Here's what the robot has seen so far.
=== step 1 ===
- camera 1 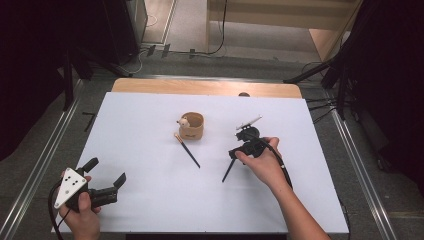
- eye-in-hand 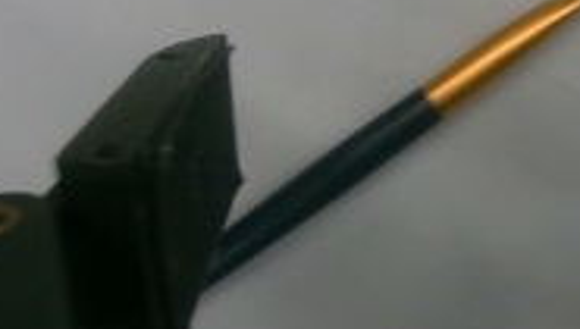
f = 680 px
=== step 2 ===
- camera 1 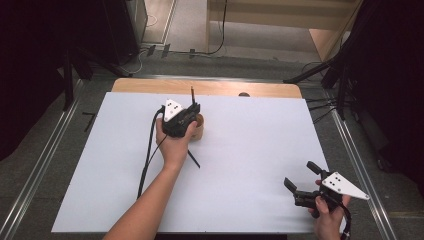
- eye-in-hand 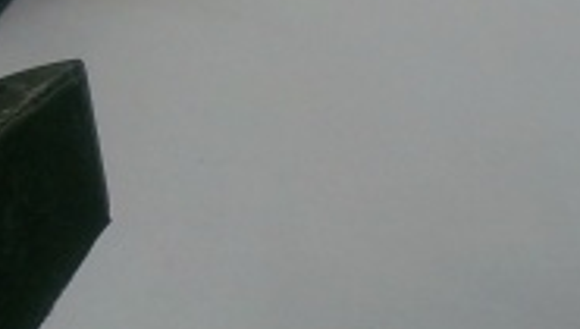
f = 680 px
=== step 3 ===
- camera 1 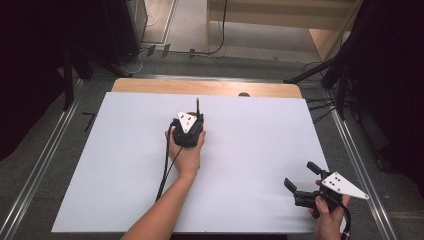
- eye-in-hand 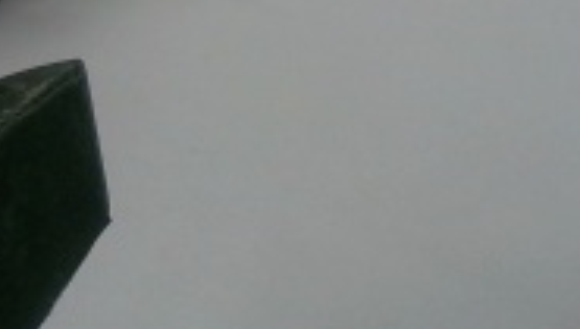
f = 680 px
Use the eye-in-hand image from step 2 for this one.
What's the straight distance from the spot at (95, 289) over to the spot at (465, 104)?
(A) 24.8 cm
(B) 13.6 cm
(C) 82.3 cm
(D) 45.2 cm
(B)

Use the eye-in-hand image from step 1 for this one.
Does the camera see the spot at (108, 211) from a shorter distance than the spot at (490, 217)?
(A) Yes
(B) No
(A)

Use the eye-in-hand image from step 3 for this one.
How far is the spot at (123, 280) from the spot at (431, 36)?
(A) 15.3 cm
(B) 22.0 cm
(A)

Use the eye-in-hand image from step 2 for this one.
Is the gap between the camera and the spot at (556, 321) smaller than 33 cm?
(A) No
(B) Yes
(B)

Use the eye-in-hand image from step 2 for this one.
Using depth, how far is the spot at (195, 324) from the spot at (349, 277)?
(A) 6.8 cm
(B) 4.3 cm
(B)

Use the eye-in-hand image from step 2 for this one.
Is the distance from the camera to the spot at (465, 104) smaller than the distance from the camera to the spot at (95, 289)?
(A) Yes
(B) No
(B)

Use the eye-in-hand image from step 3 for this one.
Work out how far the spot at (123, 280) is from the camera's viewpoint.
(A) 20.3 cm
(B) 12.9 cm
(A)

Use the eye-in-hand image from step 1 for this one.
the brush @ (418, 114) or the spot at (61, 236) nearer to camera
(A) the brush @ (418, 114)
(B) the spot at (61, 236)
(B)

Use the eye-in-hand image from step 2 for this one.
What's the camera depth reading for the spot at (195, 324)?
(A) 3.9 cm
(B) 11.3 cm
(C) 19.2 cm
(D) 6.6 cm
(C)

